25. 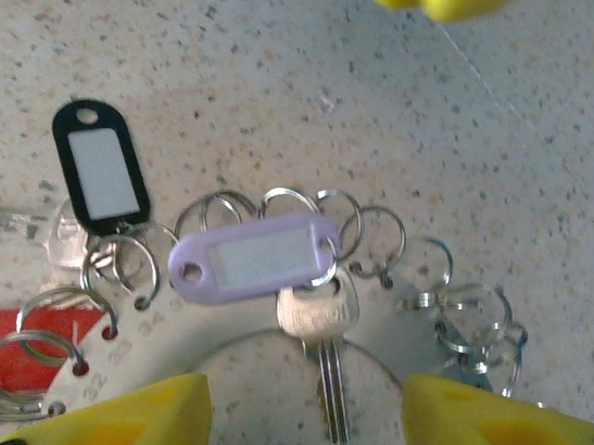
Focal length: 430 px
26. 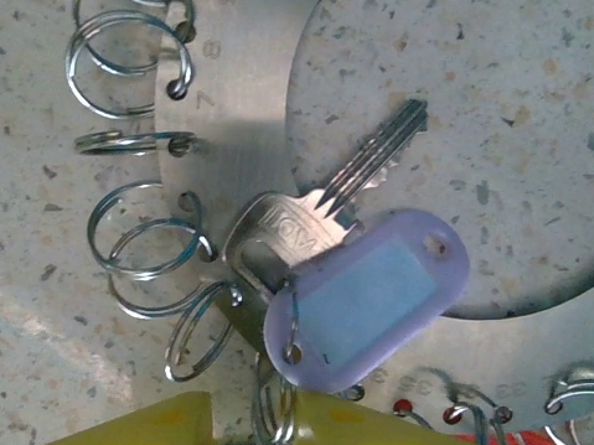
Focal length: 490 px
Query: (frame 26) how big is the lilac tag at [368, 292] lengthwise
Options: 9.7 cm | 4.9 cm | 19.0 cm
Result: 4.9 cm
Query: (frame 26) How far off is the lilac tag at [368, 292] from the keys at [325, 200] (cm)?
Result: 2.2 cm.
